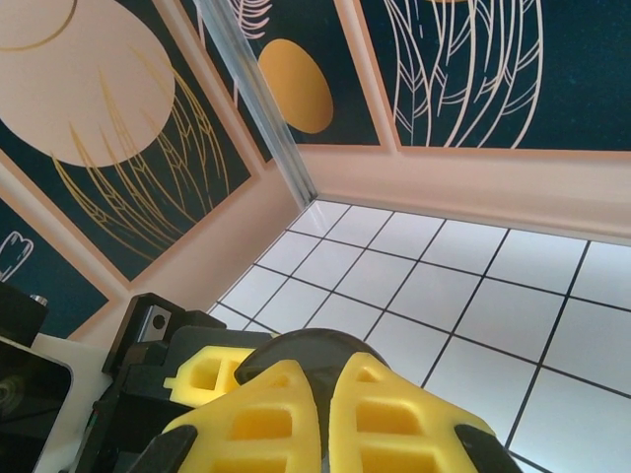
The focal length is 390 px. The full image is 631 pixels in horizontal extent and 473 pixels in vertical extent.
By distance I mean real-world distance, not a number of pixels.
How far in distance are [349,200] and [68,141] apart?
495 millimetres

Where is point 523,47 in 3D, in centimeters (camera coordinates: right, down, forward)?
(23.4, -21.7, 43.3)

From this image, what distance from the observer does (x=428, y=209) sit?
67.8cm

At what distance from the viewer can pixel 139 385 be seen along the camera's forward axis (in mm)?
134

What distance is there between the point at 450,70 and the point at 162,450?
55.1cm

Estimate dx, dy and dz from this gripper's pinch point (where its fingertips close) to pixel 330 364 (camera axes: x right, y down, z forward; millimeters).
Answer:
(2, -2, 9)

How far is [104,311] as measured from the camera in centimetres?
64.2

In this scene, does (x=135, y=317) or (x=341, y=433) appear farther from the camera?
(x=135, y=317)

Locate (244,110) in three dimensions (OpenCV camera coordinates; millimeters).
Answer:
(-139, -254, 760)

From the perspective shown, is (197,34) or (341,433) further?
(197,34)

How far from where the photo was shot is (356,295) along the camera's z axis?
593mm

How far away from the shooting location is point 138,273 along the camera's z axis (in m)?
0.670

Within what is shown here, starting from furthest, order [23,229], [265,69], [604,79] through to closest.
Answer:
[265,69], [23,229], [604,79]

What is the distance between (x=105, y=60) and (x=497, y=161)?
23.55 inches

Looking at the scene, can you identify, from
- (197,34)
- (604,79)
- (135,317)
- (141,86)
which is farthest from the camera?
(197,34)

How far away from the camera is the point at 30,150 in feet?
1.755

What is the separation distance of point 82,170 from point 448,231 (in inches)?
22.53

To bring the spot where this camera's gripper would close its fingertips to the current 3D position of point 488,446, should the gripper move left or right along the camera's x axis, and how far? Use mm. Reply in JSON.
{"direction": "right", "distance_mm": 23}

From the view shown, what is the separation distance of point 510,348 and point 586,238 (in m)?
0.197

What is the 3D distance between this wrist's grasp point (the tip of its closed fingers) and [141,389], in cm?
7.6

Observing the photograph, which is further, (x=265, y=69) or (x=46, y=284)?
(x=265, y=69)

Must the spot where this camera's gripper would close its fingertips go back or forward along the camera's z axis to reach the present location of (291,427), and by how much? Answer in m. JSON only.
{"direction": "back", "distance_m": 0.023}

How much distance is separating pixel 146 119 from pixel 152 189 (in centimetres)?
11.5

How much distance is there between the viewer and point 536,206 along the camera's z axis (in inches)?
22.02

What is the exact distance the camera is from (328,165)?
802mm

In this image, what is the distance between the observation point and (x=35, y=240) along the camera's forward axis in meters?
0.558

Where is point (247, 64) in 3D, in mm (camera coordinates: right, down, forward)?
(-125, -328, 721)
